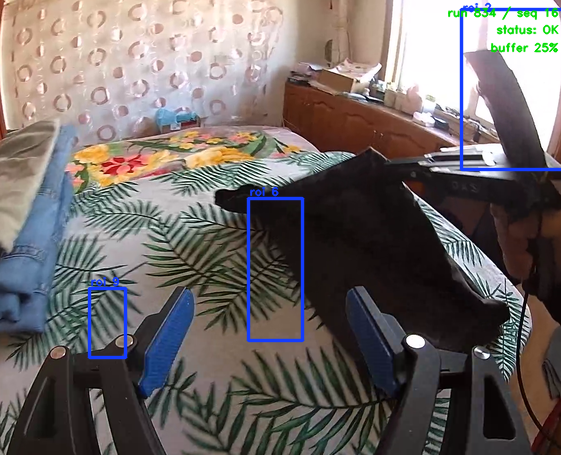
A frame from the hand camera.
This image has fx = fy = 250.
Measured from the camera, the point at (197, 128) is 126.8 centimeters away.
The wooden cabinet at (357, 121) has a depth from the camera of 147.5 centimeters.
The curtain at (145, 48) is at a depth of 126.7 centimeters.
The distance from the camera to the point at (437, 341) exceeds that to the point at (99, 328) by 2.3 centimeters.
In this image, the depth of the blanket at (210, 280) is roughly 20.9 centimeters.
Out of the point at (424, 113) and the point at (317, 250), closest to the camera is the point at (317, 250).
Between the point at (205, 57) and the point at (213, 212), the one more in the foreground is the point at (213, 212).
